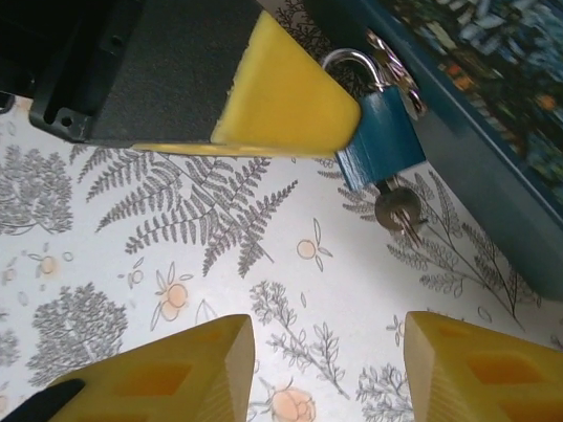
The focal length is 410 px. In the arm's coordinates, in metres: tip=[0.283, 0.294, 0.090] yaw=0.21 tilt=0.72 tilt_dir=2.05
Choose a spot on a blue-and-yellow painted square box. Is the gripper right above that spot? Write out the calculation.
Blue-and-yellow painted square box: at (531, 83)
Spot straight below the gripper: (371, 306)
Gap right in the image: about 0.048 m
Gap up in the image: about 0.052 m
Image right, in the arm's axes = (cos(yaw), sin(yaw)) = (cos(0.21), sin(0.21)) = (0.978, 0.208)
Image up, in the arm's axes = (-sin(yaw), cos(yaw)) = (-0.208, 0.978)
Move = gap right * image right + gap up * image up = 0.048 * (0.978, 0.208) + 0.052 * (-0.208, 0.978) = (0.036, 0.061) m
New position = tip + move = (0.283, 0.294) + (0.036, 0.061) = (0.319, 0.355) m
Length of the move = sqrt(0.036^2 + 0.061^2) = 0.071 m
Lined up (within 0.02 m)? 0.071 >= 0.02, so no
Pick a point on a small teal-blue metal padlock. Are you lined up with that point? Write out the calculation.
Small teal-blue metal padlock: at (383, 140)
Spot straight below the gripper: (371, 306)
Gap right in the image: about 0.014 m
Gap up in the image: about 0.050 m
Image right, in the arm's axes = (cos(yaw), sin(yaw)) = (cos(0.21), sin(0.21)) = (0.978, 0.208)
Image up, in the arm's axes = (-sin(yaw), cos(yaw)) = (-0.208, 0.978)
Move = gap right * image right + gap up * image up = 0.014 * (0.978, 0.208) + 0.050 * (-0.208, 0.978) = (0.003, 0.052) m
New position = tip + move = (0.283, 0.294) + (0.003, 0.052) = (0.286, 0.346) m
Length of the move = sqrt(0.003^2 + 0.052^2) = 0.052 m
Lined up (within 0.02 m)? 0.052 >= 0.02, so no
